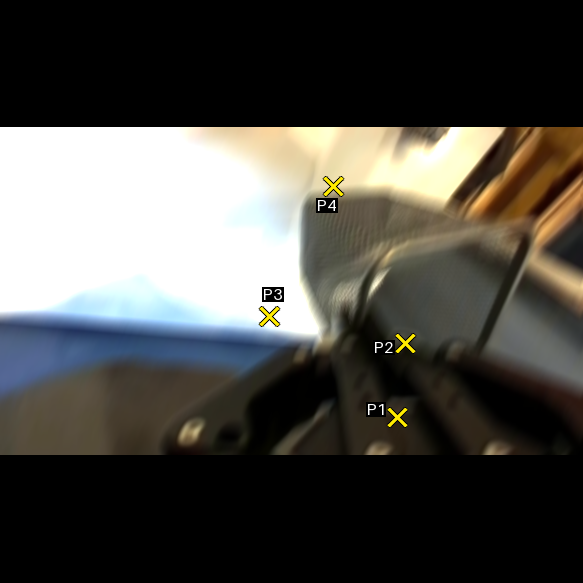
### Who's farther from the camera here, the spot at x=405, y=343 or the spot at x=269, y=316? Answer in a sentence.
Of the pair the spot at x=405, y=343 and the spot at x=269, y=316, the one farther out is the spot at x=269, y=316.

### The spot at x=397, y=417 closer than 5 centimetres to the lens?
No

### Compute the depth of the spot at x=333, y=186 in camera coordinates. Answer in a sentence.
The distance between the lens and the spot at x=333, y=186 is 30.9 centimetres.

